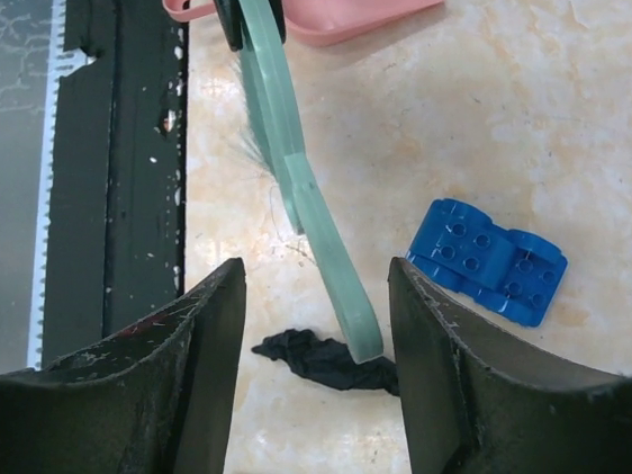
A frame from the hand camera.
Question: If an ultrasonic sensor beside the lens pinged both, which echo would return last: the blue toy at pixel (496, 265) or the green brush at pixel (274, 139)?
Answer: the blue toy

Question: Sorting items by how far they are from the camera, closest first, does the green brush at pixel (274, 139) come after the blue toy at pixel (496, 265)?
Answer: no

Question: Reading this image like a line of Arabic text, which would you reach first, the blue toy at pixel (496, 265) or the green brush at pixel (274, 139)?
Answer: the blue toy

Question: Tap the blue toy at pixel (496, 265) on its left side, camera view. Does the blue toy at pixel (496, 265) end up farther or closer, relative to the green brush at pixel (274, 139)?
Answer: farther

